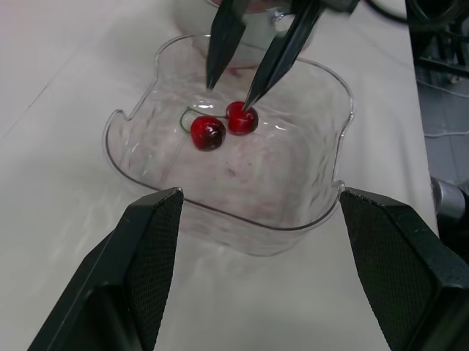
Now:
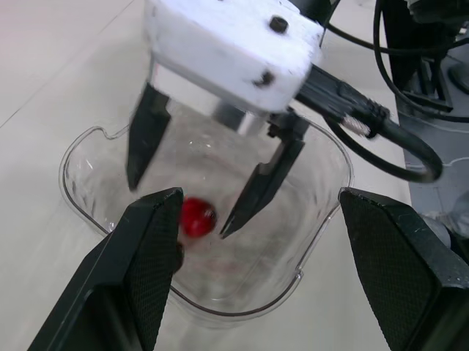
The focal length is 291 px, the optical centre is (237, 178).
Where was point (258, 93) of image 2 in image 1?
moved
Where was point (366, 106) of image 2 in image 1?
moved
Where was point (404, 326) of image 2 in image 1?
on the gripper
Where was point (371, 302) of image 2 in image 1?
on the gripper
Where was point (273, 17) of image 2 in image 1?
out of view
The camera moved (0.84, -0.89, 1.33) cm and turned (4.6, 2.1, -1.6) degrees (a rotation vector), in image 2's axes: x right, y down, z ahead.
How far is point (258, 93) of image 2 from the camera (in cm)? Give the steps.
Match in image 1: it moved, so can't triangulate
Estimated depth ≈ 8.4 cm
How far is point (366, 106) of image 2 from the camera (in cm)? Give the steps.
Match in image 1: it moved, so can't triangulate
Estimated depth ≈ 10.9 cm
